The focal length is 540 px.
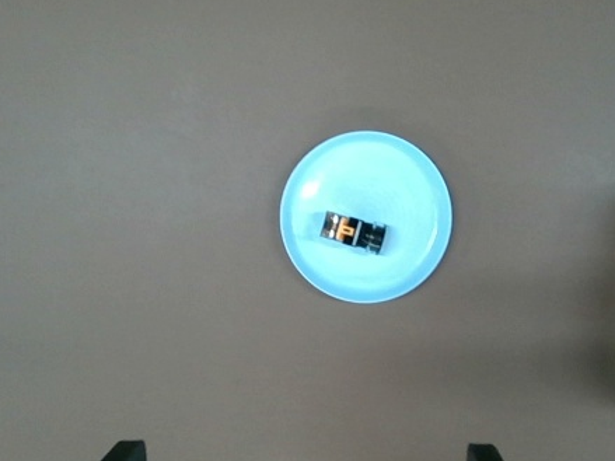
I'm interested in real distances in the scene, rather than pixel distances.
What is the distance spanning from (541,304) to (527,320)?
0.076ft

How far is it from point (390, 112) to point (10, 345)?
20.26 inches

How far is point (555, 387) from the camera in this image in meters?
0.591

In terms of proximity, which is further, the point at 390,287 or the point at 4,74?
the point at 4,74

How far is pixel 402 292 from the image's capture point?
1.924 feet

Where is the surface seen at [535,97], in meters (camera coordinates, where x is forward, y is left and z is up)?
(0.587, -0.249, 0.145)

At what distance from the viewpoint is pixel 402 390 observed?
1.991 feet

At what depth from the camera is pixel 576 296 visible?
1.926 feet

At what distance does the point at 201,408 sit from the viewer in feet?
2.063

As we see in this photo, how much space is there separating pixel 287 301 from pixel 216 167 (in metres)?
0.171

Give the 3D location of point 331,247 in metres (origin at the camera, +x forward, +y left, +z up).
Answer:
(0.607, -0.027, -0.019)

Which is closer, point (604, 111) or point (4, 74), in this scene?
point (604, 111)

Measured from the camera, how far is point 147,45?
62.3cm

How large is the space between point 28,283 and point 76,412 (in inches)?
6.34

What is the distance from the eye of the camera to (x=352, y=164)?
1.973 feet

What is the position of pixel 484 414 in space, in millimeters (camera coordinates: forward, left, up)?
(599, -203, -211)

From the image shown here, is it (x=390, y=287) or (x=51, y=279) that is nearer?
(x=390, y=287)

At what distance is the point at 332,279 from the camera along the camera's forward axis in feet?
1.983

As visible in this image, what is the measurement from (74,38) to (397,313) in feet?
1.547

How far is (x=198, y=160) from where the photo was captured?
622 mm

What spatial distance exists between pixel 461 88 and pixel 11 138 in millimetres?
507
